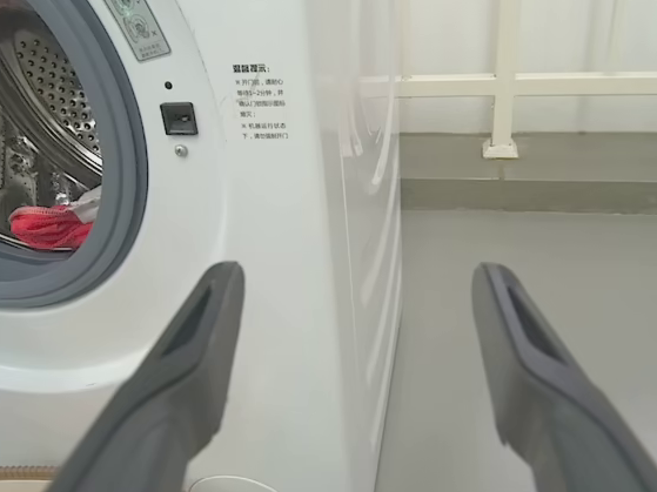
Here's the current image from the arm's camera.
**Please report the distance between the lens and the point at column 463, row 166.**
1123 millimeters

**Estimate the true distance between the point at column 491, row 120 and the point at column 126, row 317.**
936 millimeters

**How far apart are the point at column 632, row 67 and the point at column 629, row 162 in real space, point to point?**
189 millimeters

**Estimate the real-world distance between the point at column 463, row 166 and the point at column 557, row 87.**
230 millimeters

